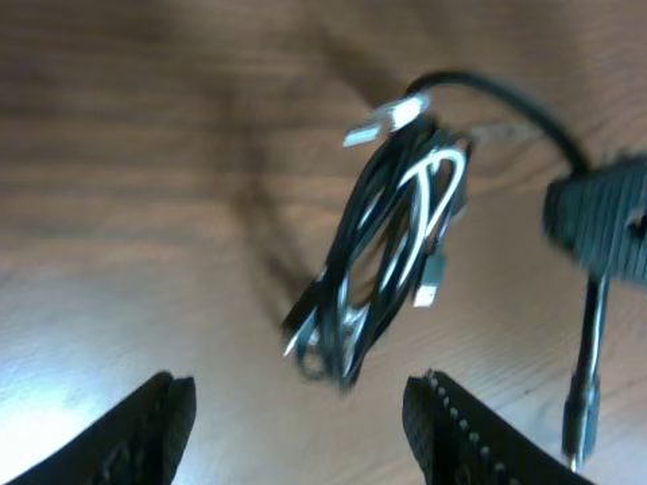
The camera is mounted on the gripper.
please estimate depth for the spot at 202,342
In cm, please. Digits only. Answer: 20.0
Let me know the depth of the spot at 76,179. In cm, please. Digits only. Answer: 16.7
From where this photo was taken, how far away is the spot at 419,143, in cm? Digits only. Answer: 15.9
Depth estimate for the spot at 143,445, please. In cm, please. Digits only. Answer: 7.3
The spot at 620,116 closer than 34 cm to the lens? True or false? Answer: false
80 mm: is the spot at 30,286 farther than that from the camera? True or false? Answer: true
